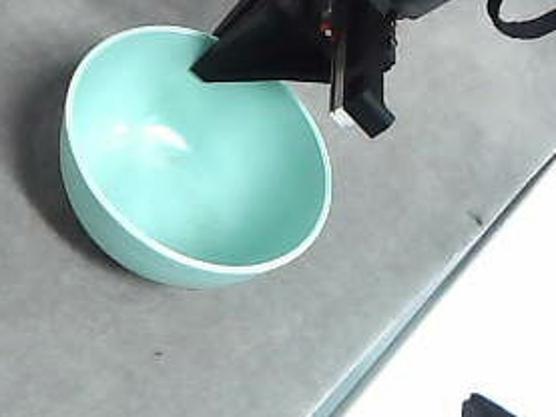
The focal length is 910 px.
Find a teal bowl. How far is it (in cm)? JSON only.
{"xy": [197, 183], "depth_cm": 43.0}
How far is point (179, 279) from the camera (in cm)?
37.0
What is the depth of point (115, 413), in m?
0.368
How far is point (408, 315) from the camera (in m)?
0.453
